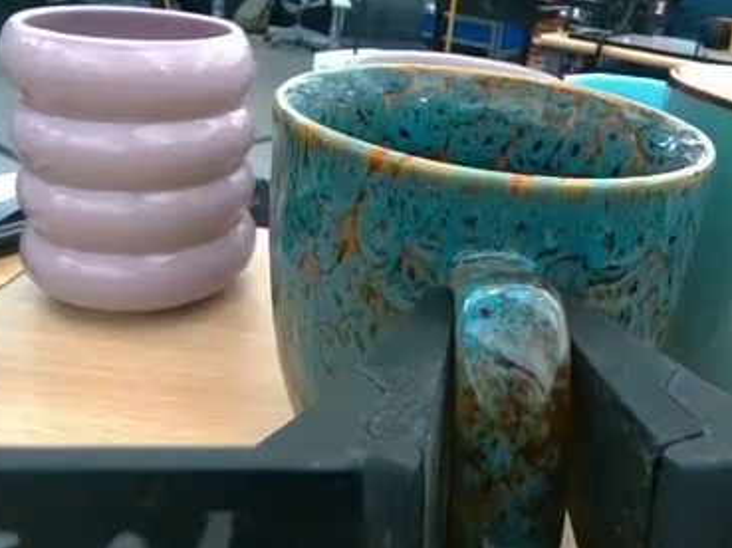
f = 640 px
[request] Relative to the ribbed lavender mug at pixel <131, 76>, is the camera's pointing error a leftward one?
[reply] No.
[request] Would the ribbed lavender mug at pixel <131, 76> survive a crop that discards everything to the right of the gripper?
[reply] Yes.
[request] Suppose a radar at the camera lens pinged once. Would the echo off the dark teal-glazed mug at pixel <483, 183> arrive after the echo off the ribbed lavender mug at pixel <131, 76>?
[reply] No.
